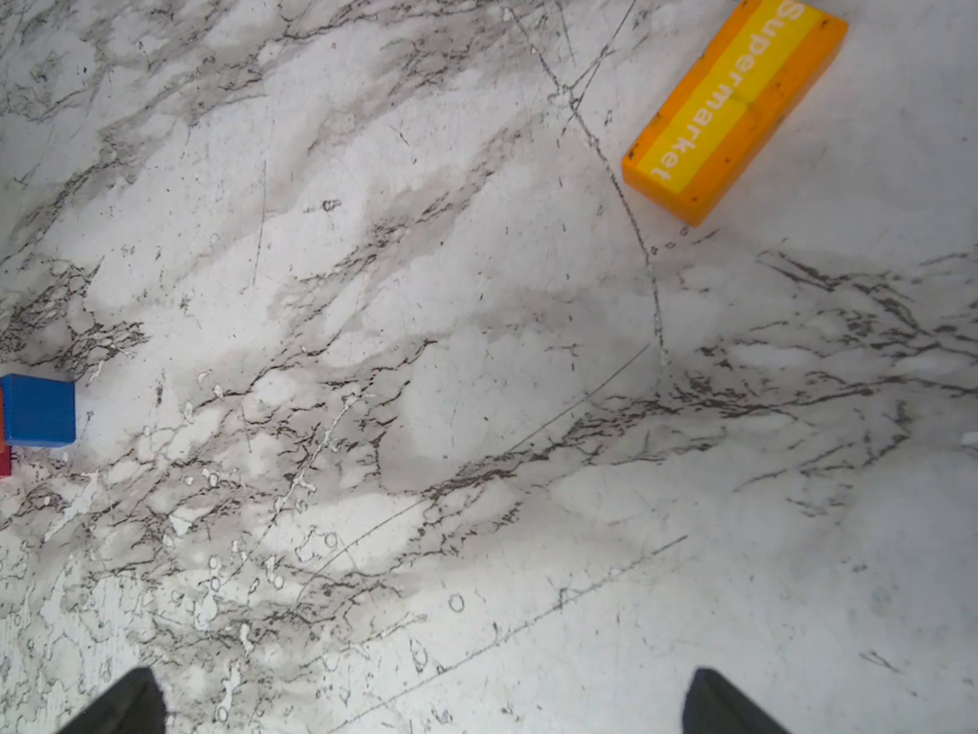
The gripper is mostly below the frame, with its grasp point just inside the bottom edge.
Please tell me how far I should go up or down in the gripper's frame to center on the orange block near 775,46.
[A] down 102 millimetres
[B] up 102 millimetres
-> B
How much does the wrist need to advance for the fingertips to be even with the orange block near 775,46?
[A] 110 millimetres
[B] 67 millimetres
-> A
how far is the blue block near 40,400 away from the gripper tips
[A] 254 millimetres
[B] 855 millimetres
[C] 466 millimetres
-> A
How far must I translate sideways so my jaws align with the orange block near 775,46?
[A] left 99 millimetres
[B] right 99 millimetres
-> B
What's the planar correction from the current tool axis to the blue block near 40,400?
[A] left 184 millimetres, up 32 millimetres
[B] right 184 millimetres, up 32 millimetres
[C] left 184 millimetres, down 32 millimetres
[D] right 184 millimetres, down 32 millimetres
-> C
